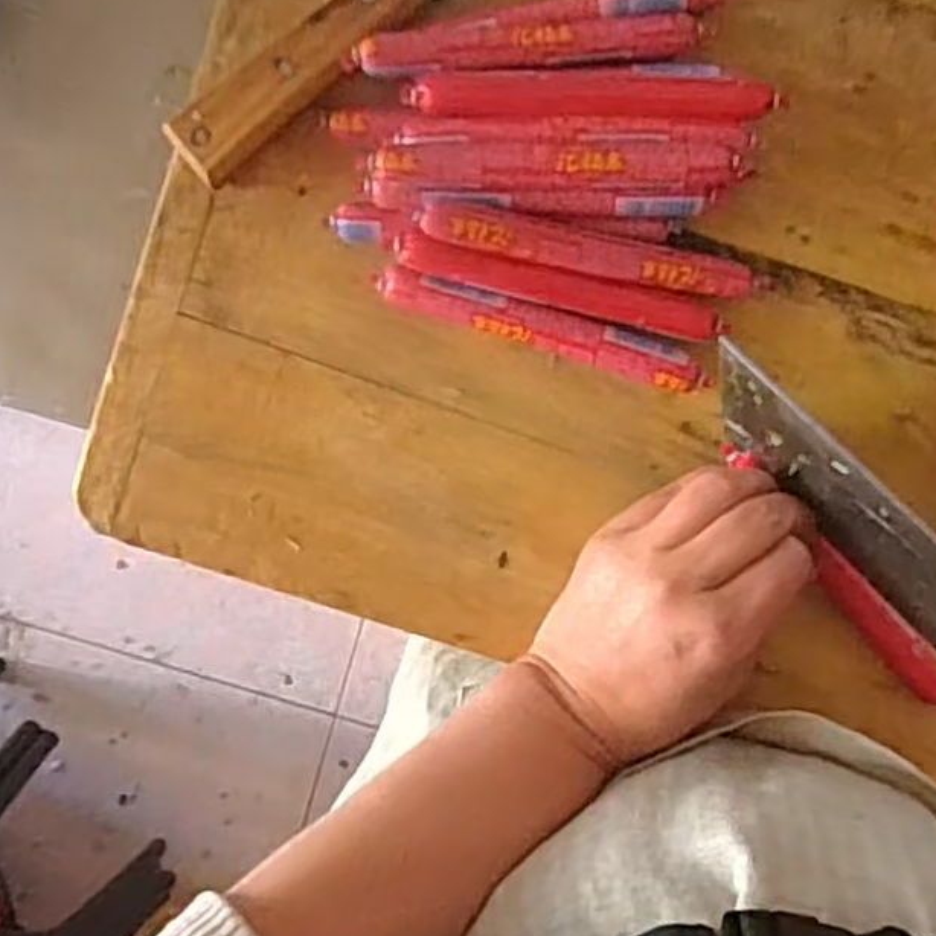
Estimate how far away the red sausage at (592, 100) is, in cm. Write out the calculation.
Endpoints: (409, 93), (776, 98)
Actual size ≈ 14.6 cm
Size in pixels = √((776 - 409)² + (98 - 93)²) = 367 px
Focal length ≈ 1030 px
Depth = focal length · actual size / size in pixels = 1030 · 14.6 / 367 = 41.0 cm
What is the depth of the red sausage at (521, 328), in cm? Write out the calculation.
Endpoints: (376, 277), (703, 379)
Actual size ≈ 14.0 cm
Size in pixels = √((703 - 376)² + (379 - 277)²) = 343 px
Depth = focal length · actual size / size in pixels = 1030 · 14.0 / 343 = 42.0 cm
